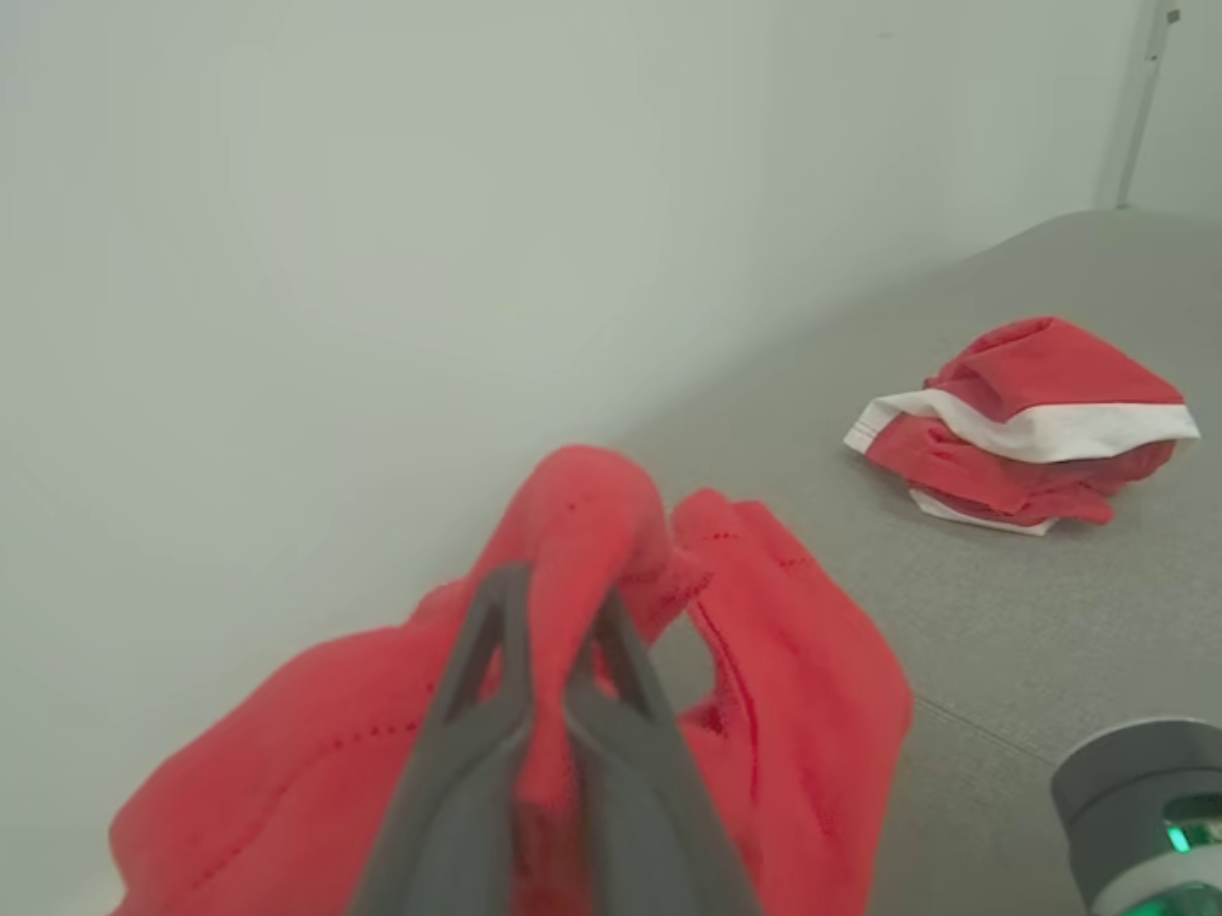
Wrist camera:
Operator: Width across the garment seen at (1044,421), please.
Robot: 5.3 inches
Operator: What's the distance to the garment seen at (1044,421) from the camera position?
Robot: 18.5 inches
